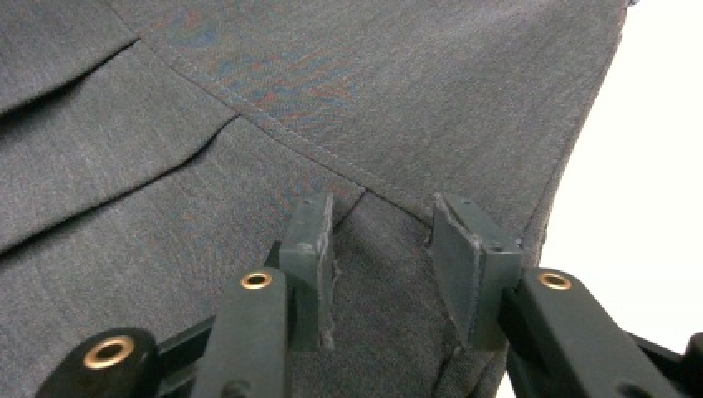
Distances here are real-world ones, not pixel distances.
Input: I want to know how far the spot at [655, 203] is from the spot at [481, 339]. Roughly is fine.
Output: 0.10 meters.
Input: Depth estimate for the spot at [592, 126], please. Roughly is fine.
Output: 0.13 meters.
Input: Estimate the true distance between the spot at [592, 126] and the spot at [566, 317]. Roughly is fine.
Output: 0.11 meters.
Input: Need depth of the spot at [481, 339] from the camera. Roughly is fine.
Output: 0.07 meters.
Input: Based on this photo, what's the distance between the spot at [622, 115] and the spot at [670, 128]? Roughly is fine.
Output: 0.02 meters.
Input: Give me the depth of the spot at [670, 128]. Roughly is fine.
Output: 0.14 meters.
Input: Which sits closer to the camera, the spot at [566, 317] or the spot at [655, 203], in this frame?
Output: The spot at [566, 317].
Input: Give the depth of the spot at [622, 115] relative to the camera. Roughly is fine.
Output: 0.14 meters.
